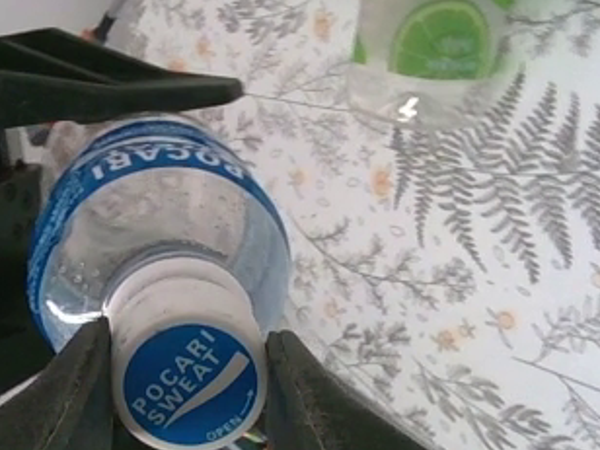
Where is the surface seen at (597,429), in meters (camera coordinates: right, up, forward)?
(0.132, -0.092, 0.360)

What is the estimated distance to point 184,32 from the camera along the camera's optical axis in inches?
24.31

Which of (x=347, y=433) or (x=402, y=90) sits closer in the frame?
(x=347, y=433)

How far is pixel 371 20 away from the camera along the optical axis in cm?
36.2

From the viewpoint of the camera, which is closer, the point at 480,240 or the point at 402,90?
the point at 402,90

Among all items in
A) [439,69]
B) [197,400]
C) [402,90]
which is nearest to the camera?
[197,400]

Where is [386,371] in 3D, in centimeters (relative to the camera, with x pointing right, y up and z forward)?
(5.1, -8.8, 46.6)

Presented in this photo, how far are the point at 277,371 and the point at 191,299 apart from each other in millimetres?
25

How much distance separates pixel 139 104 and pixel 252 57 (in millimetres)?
332

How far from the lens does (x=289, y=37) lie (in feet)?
1.667

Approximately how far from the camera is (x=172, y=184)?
0.173 meters

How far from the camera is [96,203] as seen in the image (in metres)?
0.169

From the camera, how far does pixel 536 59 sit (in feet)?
1.198

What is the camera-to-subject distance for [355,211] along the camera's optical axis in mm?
474

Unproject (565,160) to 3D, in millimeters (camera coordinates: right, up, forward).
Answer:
(117, 28, 359)

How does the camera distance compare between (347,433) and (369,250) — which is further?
(369,250)

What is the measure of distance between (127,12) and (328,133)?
12.11 inches

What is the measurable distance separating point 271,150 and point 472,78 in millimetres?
202

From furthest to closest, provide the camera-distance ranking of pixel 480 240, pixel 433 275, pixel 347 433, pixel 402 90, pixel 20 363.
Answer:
1. pixel 433 275
2. pixel 480 240
3. pixel 402 90
4. pixel 20 363
5. pixel 347 433

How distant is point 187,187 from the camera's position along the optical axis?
0.174 meters

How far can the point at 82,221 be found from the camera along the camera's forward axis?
169mm

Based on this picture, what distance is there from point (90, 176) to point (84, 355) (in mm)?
65

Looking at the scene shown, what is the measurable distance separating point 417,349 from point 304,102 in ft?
0.567
